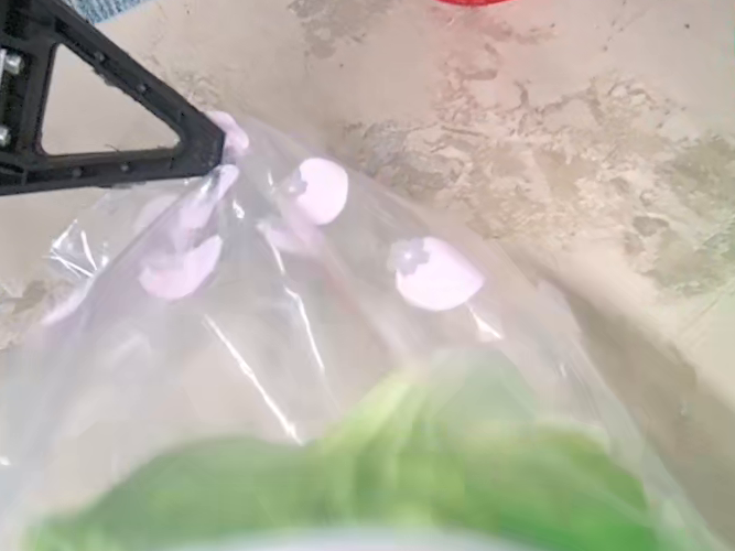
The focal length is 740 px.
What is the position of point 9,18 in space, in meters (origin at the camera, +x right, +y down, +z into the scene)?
(-0.107, -0.072, 0.240)

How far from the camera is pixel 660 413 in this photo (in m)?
0.279

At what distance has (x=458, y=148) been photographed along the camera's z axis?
40.1 cm

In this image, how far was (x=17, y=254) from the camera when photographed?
0.423m

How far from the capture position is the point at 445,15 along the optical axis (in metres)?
0.480

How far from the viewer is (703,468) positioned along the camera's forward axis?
26.2 cm

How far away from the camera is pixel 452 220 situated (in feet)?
1.206

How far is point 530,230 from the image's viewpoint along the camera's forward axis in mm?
354

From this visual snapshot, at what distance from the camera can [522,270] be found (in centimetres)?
33.6

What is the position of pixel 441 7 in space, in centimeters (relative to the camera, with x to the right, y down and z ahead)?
(4.9, -15.9, 48.8)

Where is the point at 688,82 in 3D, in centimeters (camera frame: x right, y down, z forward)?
(17.3, -9.6, 39.5)

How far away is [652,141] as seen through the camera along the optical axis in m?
0.372
